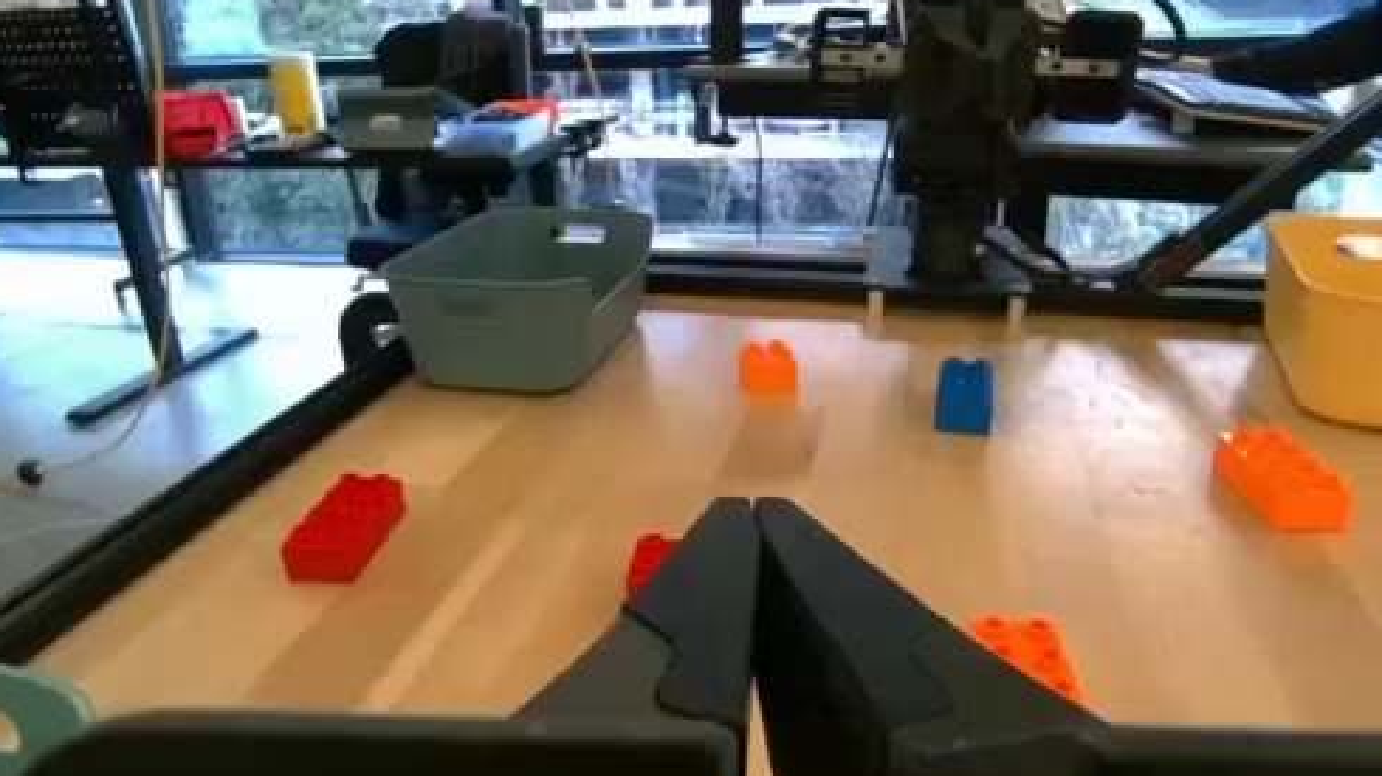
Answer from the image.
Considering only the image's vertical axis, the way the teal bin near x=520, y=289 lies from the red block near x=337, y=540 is up.
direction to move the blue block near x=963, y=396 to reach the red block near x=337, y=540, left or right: left
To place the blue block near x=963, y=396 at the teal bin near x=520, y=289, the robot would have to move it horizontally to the left in the image.
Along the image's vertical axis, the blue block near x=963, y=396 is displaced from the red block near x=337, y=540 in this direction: up.
